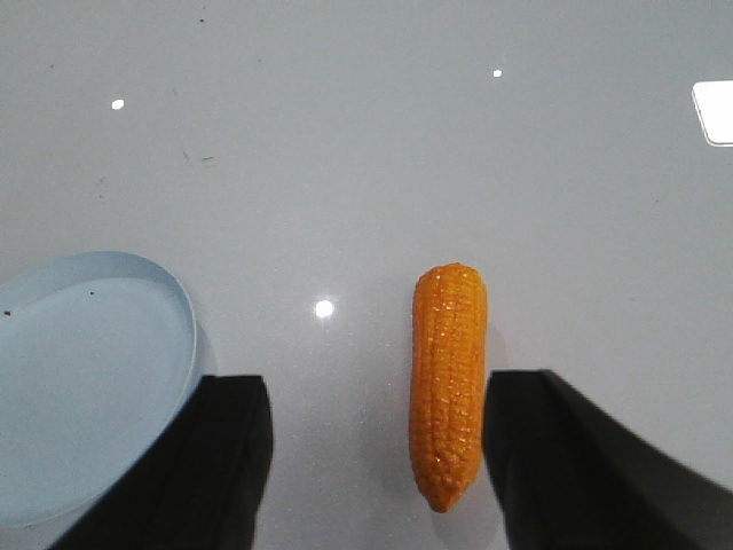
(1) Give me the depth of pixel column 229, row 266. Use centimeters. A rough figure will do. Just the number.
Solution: 41
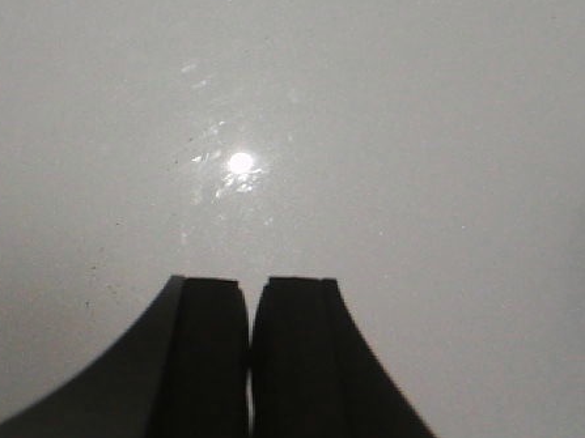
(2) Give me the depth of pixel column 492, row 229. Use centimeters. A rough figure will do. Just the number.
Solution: 37
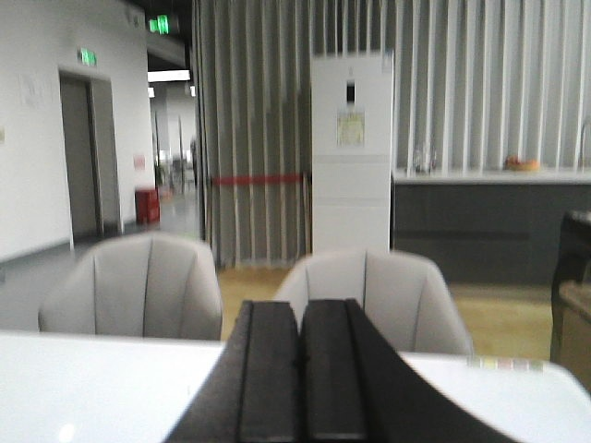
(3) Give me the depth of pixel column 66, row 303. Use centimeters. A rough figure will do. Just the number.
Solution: 122
